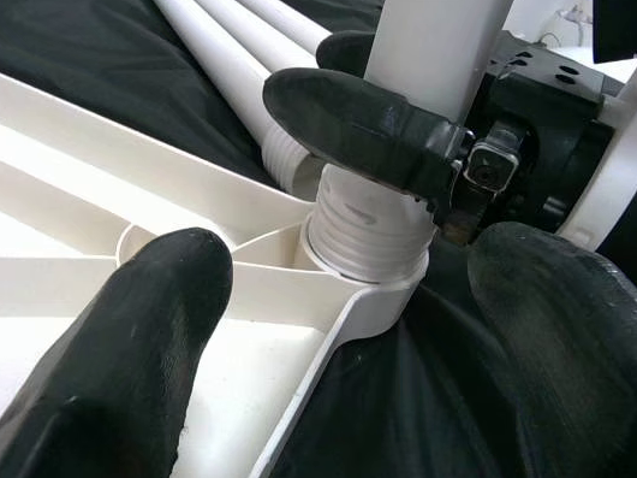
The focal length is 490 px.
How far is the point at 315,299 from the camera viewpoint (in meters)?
0.187

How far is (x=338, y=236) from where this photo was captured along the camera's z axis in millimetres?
177

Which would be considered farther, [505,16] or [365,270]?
[365,270]

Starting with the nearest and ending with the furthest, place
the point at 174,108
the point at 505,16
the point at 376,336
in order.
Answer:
the point at 505,16
the point at 376,336
the point at 174,108

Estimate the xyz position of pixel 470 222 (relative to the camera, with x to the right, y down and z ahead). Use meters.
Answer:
(0.044, -0.005, 0.142)

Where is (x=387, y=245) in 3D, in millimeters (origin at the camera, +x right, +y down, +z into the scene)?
(24, 2, 174)

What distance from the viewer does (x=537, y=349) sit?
7.7 cm

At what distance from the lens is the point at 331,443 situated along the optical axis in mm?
188

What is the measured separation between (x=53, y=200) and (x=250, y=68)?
0.157 m

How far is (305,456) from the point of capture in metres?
0.183

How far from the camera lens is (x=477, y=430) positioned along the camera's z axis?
204mm

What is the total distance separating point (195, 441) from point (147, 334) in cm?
11.1

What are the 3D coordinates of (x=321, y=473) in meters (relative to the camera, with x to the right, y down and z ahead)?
(0.001, 0.084, 0.179)

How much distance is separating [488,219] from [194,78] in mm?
267

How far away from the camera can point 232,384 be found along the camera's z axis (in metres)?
0.176

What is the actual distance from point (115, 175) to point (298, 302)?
121mm

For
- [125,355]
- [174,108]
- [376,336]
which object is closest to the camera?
[125,355]

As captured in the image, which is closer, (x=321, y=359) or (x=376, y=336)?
(x=321, y=359)

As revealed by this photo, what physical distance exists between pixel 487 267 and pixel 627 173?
0.053 meters

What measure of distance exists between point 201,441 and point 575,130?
0.144 metres

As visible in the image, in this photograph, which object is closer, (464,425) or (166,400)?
(166,400)

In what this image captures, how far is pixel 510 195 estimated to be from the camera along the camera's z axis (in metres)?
0.137

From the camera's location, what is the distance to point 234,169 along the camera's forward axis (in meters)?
0.285
